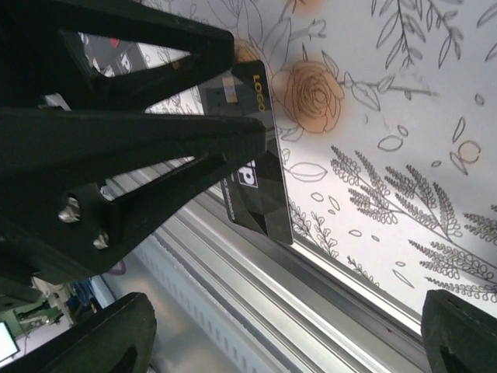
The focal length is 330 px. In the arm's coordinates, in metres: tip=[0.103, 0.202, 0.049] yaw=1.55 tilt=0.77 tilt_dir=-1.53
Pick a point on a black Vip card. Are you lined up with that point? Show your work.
Black Vip card: pixel (234, 93)
Where the gripper would land, going straight down: (378, 238)
Offset right in the picture ≈ -0.078 m
Offset up in the picture ≈ 0.042 m
Picture right, in the arm's axes = (cos(yaw), sin(yaw)) = (cos(1.55), sin(1.55)) = (0.021, 1.000)
Picture up, in the arm's axes = (-sin(yaw), cos(yaw)) = (-1.000, 0.021)
Move = offset right · picture right + offset up · picture up = -0.078 · (0.021, 1.000) + 0.042 · (-1.000, 0.021) = (-0.044, -0.077) m
New position = tip + move = (0.103, 0.202) + (-0.044, -0.077) = (0.059, 0.125) m
Distance to move = √((-0.044)² + (-0.077)²) = 0.089 m
Lined up (within 0.02 m)? 0.089 ≥ 0.02, so no
